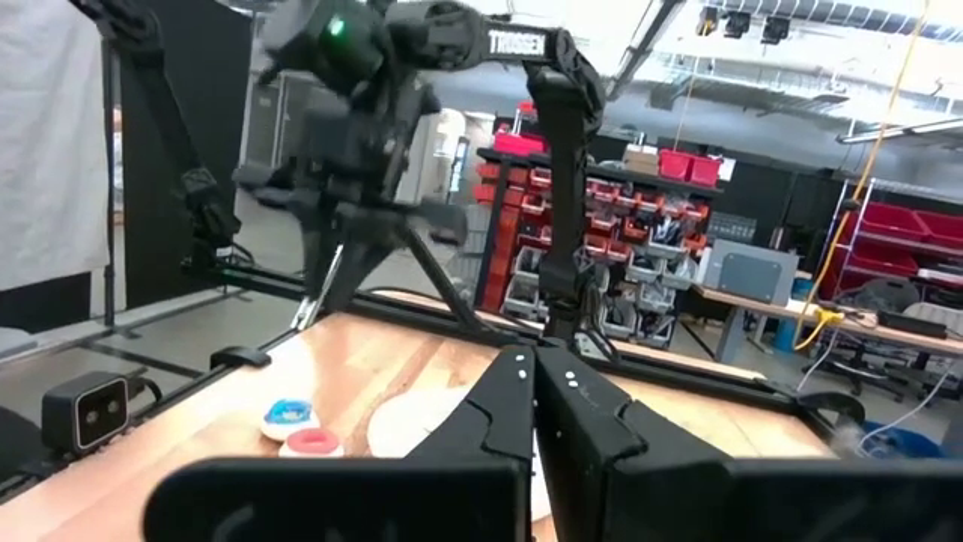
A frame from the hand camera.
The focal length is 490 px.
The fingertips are 0.219 m off the work surface.
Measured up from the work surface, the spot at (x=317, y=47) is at 0.319 m.
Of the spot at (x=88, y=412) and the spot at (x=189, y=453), the spot at (x=88, y=412) is higher.
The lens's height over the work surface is 0.257 m.
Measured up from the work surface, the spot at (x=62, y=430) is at 0.024 m.
